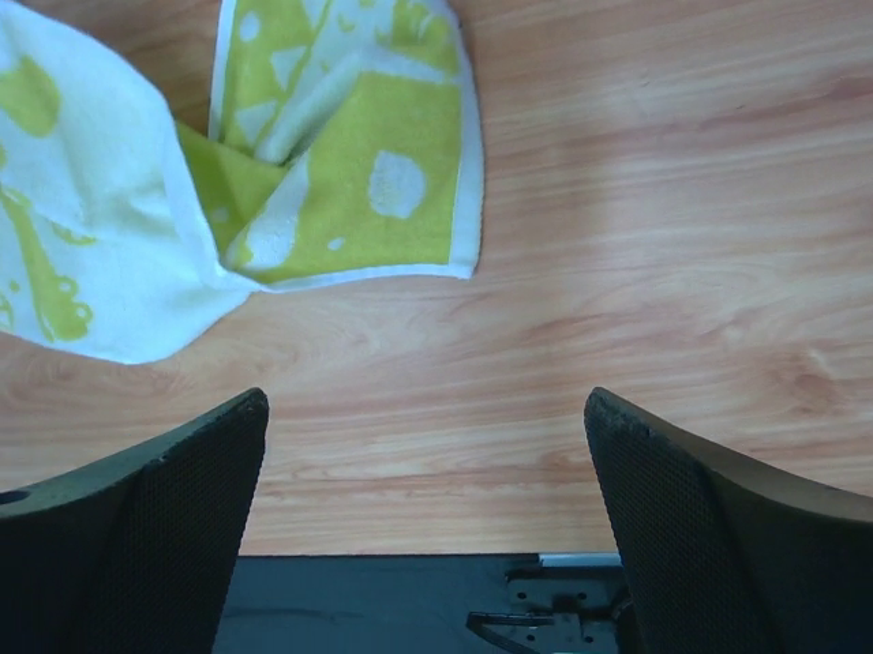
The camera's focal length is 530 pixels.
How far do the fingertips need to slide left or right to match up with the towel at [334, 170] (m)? 0.042 m to the left.
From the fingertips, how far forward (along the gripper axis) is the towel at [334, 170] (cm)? 12.6 cm.
